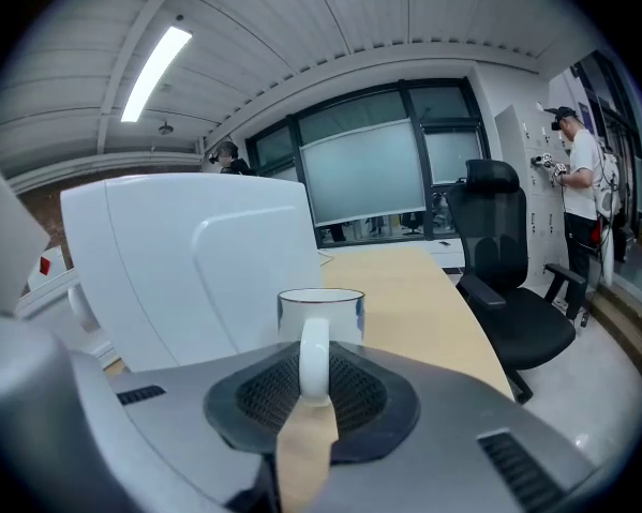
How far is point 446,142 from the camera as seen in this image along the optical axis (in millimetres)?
1657

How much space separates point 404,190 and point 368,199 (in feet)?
1.764

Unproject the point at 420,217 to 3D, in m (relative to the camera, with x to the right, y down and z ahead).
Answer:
(1.450, -0.571, 2.163)

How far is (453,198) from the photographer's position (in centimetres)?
69.6

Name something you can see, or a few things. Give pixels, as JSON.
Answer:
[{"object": "cup", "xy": [321, 306]}, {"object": "black chair", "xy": [508, 291]}]

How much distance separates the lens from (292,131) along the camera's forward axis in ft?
7.484

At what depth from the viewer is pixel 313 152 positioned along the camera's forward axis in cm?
235.8

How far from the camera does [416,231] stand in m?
2.265

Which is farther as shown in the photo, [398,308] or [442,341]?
[398,308]

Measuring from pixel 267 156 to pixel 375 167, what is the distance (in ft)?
6.328

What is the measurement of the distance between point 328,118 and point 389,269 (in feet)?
9.092

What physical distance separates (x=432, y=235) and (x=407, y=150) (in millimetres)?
1230

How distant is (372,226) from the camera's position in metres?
2.480

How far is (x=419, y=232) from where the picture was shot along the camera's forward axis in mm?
2254

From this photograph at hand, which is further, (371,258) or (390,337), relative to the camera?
(371,258)

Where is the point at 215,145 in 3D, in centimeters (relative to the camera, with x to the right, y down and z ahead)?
(-199.1, -217.1, 248.5)

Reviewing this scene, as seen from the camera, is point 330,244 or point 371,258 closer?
point 371,258

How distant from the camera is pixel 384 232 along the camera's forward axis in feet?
8.043
